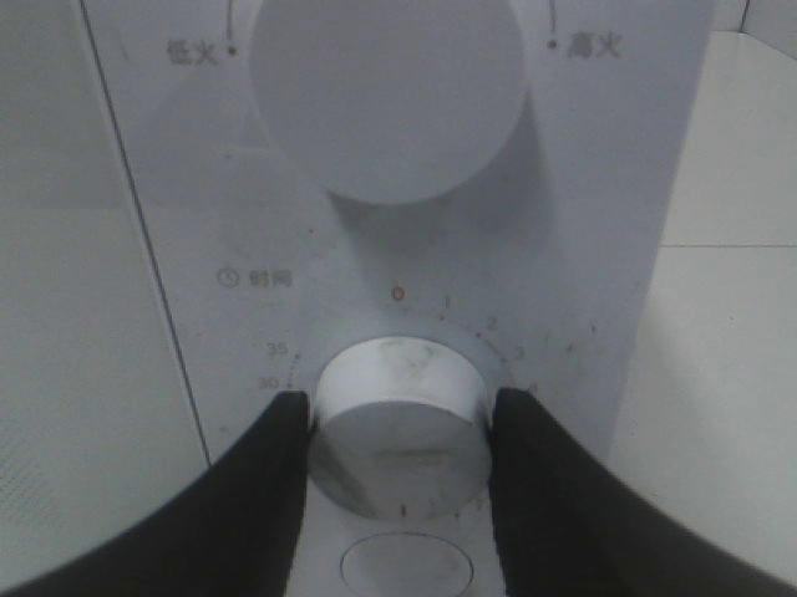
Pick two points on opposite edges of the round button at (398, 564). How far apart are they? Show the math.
Real size ≈ 3.5 cm
Opposite edges: (340, 564), (472, 564)
Apparent size = 472 - 340 = 132 px
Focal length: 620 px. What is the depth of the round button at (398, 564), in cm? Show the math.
Depth = focal length × real size / apparent size = 620 × 3.5 / 132 = 16.4 cm
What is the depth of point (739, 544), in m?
0.22
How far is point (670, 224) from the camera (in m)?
0.43
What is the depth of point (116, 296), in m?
0.13
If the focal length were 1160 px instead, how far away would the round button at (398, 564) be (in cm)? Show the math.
Depth = focal length × real size / apparent size = 1160 × 3.5 / 132 = 30.8 cm
